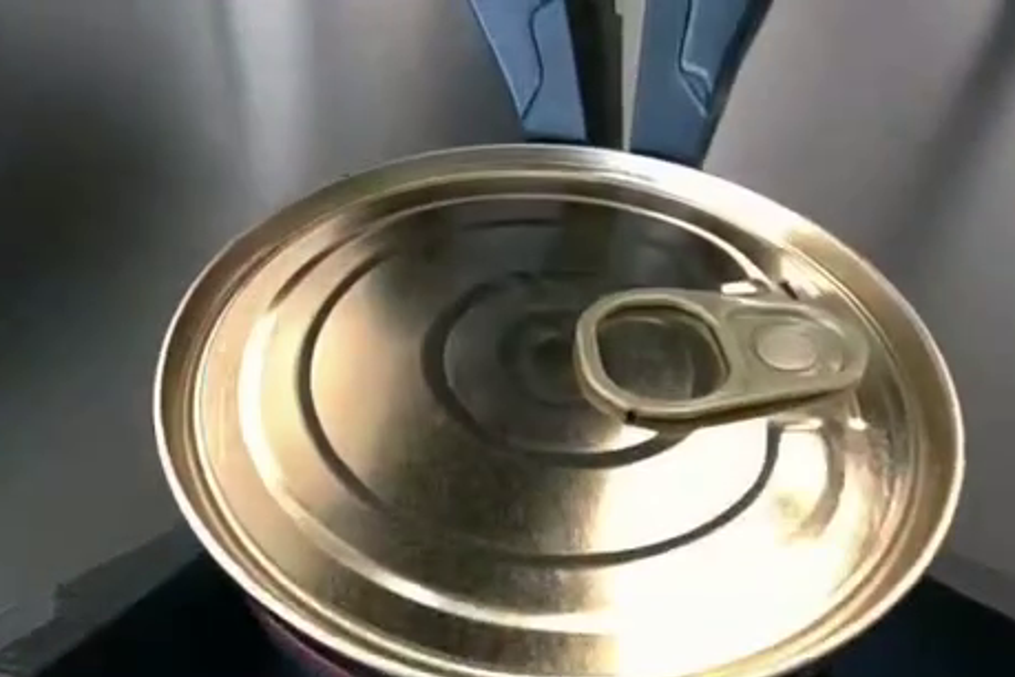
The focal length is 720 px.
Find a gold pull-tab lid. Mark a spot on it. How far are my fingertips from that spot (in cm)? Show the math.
Where the fingertips would meet: pixel (528, 530), depth ≈ 11.0 cm
Gold pull-tab lid: pixel (792, 355), depth ≈ 8.0 cm
Ahead = object depth - fingertip depth = 8.0 - 11.0 = -3.0 cm
Right of the fingertips ≈ 2.7 cm
Down from the fingertips ≈ -2.5 cm
Distance = √(ahead² + right² + down²) = √((-3.0)² + 2.7² + (-2.5)²) = 4.7 cm
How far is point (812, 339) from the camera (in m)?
0.082
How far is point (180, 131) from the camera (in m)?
0.218
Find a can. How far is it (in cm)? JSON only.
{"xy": [560, 417], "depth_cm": 7.9}
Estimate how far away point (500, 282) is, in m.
0.092
